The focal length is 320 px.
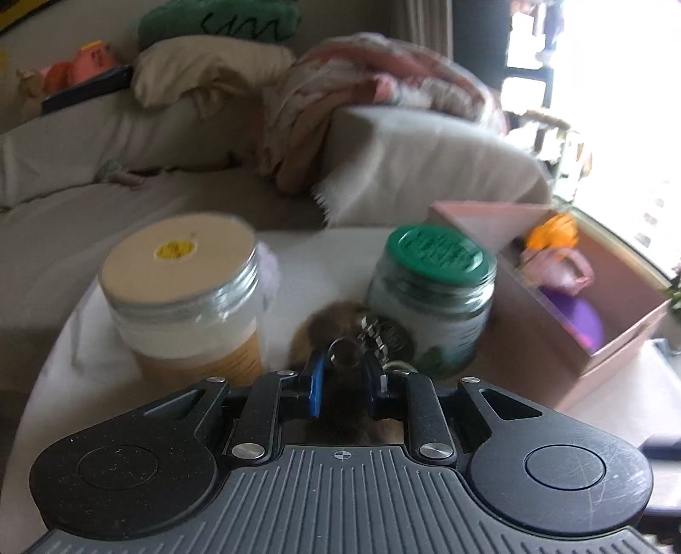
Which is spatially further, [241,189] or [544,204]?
[241,189]

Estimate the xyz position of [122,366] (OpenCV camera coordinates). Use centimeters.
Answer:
(-15.6, 5.9, 17.6)

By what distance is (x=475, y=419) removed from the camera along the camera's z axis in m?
0.074

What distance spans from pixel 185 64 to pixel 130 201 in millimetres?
391

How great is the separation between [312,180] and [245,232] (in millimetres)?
494

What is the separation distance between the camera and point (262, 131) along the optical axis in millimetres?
650

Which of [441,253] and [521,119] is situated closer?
[441,253]

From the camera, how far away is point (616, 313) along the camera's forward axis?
0.810ft

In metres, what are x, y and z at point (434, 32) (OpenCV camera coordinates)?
(0.231, -0.648, 0.614)

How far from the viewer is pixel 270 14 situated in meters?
0.604

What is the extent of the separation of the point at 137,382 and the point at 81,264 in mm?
367

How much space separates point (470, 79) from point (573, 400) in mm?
519

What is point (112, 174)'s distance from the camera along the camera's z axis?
0.691 m

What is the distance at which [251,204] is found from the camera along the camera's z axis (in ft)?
1.854

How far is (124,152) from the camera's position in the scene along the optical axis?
28.02 inches

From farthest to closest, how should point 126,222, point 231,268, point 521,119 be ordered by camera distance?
point 521,119, point 126,222, point 231,268

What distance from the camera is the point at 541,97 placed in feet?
7.182

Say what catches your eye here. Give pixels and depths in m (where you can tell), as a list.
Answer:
- cream-lidded jar (187,289): 0.101 m
- pink box (589,295): 0.283 m
- brown furry keychain toy (328,328)
- green-lidded jar (430,294): 0.154 m
- blanket (377,88): 0.409 m
